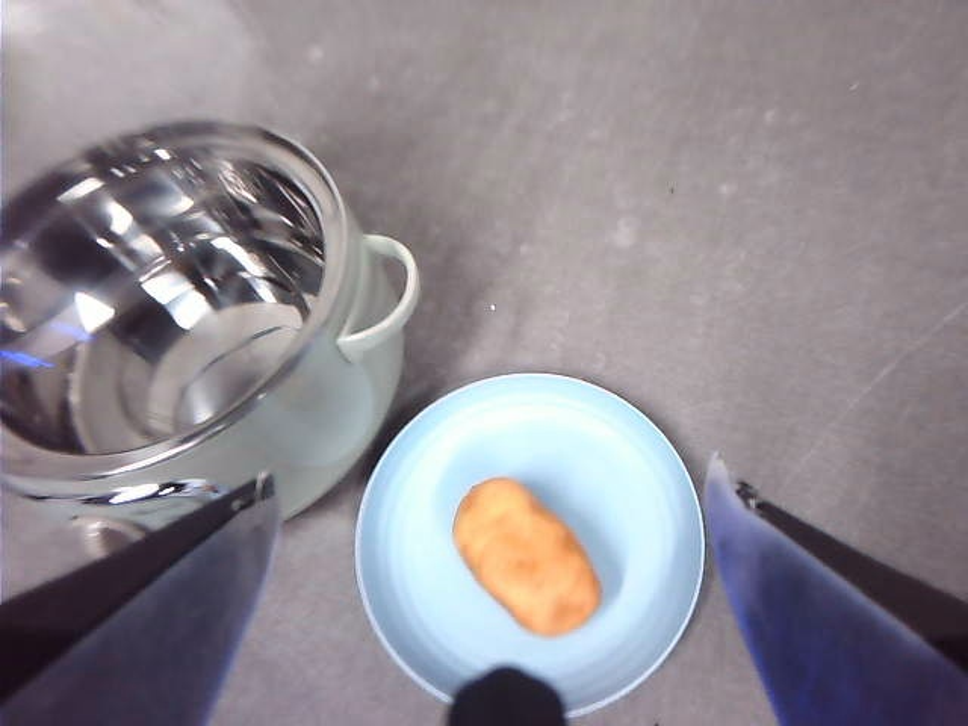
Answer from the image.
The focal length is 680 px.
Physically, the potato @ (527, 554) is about 9.1 centimeters in length.
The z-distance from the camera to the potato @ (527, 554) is 35.4 centimeters.
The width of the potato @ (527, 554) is 5.3 centimeters.
